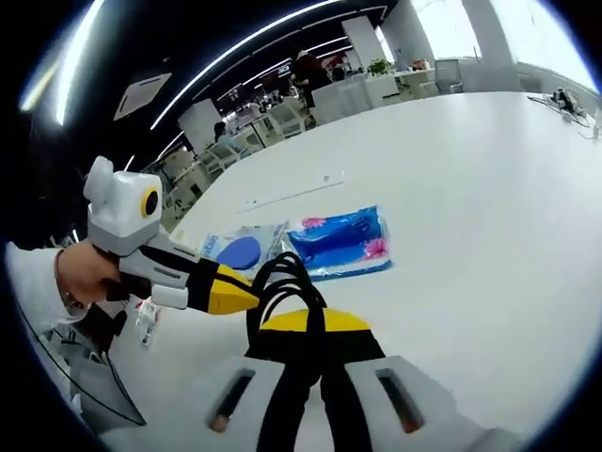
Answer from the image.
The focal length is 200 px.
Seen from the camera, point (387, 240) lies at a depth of 22 cm.
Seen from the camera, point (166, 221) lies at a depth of 375 cm.
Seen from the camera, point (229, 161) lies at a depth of 279 cm.
